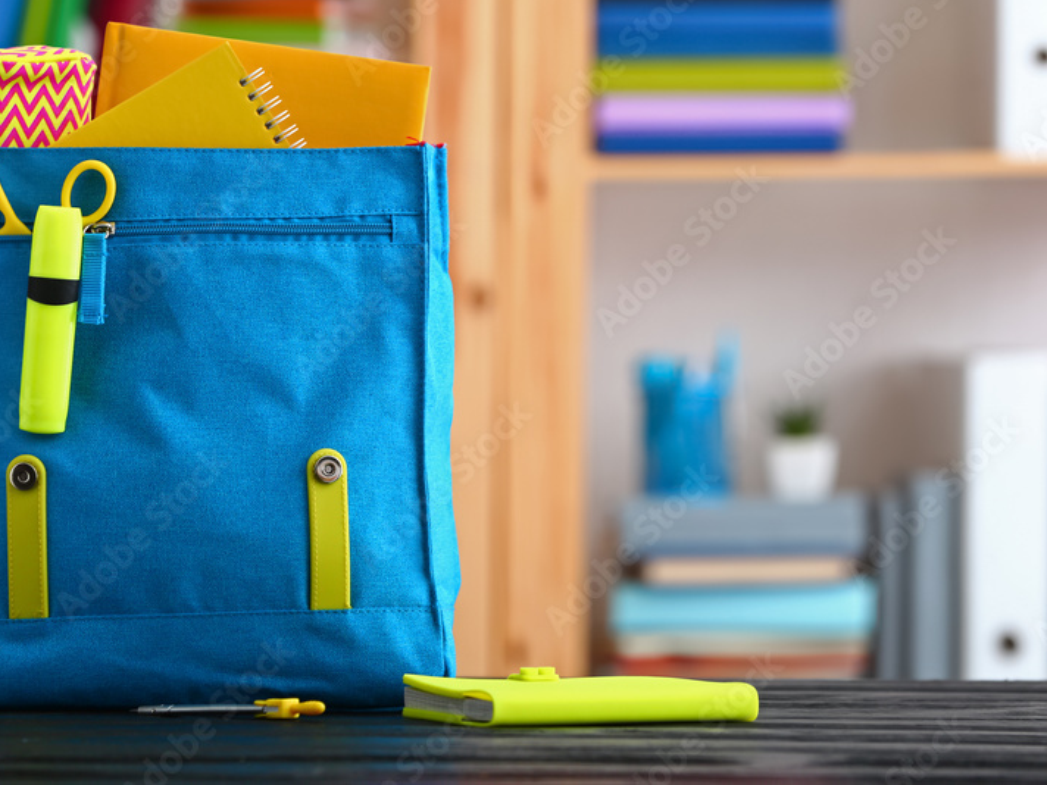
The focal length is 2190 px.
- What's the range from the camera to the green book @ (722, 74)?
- 212 centimeters
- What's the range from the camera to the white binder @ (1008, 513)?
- 210 centimeters
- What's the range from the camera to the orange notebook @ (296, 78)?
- 118 centimeters
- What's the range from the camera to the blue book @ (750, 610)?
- 209 centimeters
